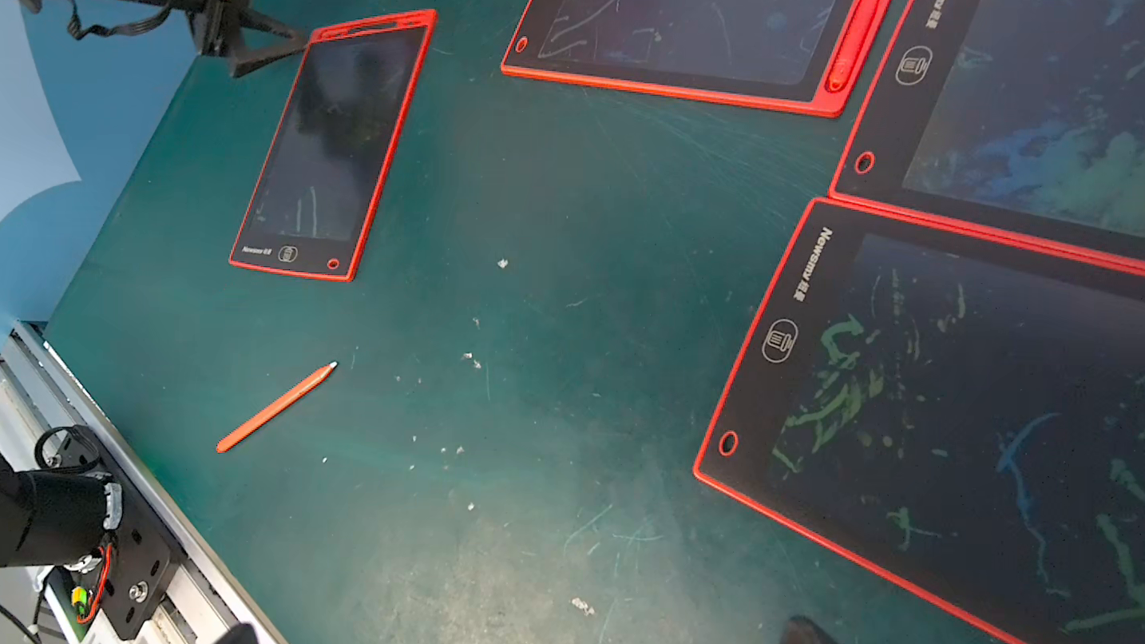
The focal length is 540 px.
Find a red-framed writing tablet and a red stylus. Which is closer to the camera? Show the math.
Red-framed writing tablet: at (333, 147), depth ≈ 45.4 cm
Red stylus: at (275, 407), depth ≈ 39.8 cm
Comparison: 39.8 < 45.4
Answer: red stylus
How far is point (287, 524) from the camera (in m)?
0.364
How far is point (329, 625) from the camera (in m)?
0.329
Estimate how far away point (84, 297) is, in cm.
56.1
